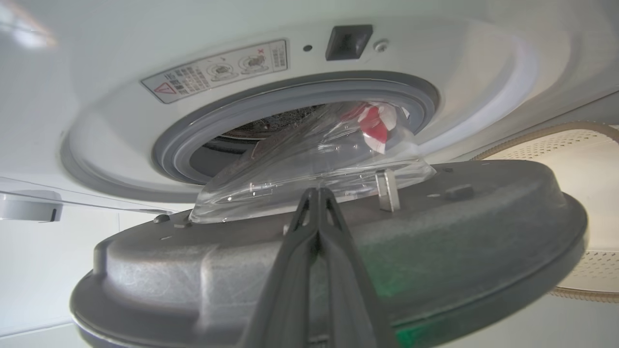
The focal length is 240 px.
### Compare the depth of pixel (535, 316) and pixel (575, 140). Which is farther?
pixel (535, 316)

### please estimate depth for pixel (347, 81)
6 inches

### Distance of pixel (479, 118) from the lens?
10 inches

